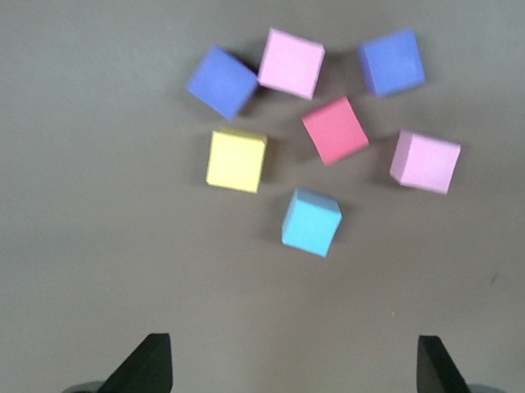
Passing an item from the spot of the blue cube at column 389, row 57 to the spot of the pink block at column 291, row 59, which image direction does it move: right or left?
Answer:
Left.
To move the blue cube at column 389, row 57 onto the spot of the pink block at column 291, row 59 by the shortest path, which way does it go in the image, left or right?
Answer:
Left.
